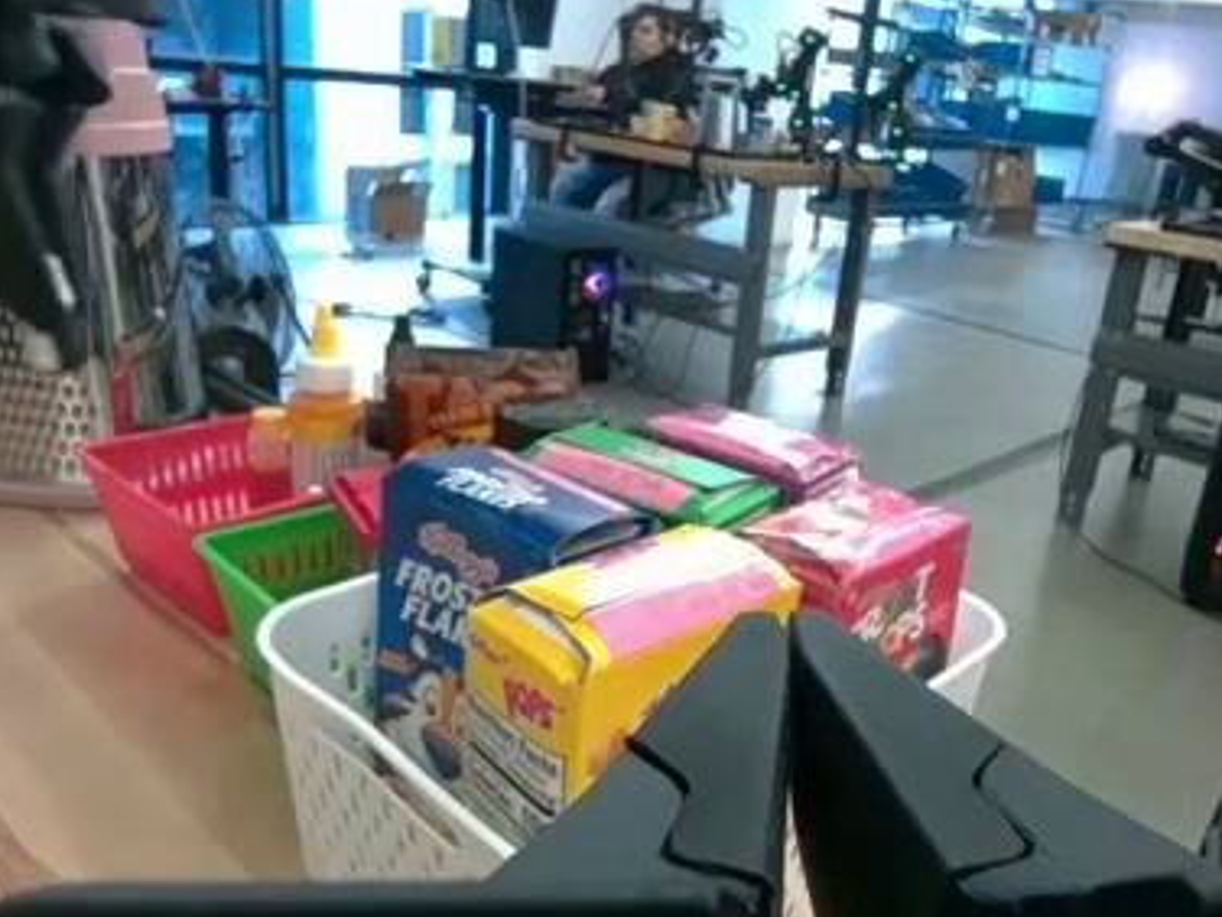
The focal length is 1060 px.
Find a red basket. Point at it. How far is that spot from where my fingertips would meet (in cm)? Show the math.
Where the fingertips would meet: at (812, 676), depth ≈ 10.9 cm
Red basket: at (173, 473), depth ≈ 49.2 cm
Ahead = object depth − fingertip depth = 49.2 − 10.9 = 38.3 cm
Right of the fingertips ≈ -26.2 cm
Down from the fingertips ≈ -3.0 cm
Distance = √(ahead² + right² + down²) = √(38.3² + (-26.2)² + (-3.0)²) = 46.5 cm
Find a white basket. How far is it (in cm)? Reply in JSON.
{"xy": [391, 830], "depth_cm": 25.3}
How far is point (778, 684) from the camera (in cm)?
8.7
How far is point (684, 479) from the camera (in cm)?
30.7
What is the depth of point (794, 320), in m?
3.011
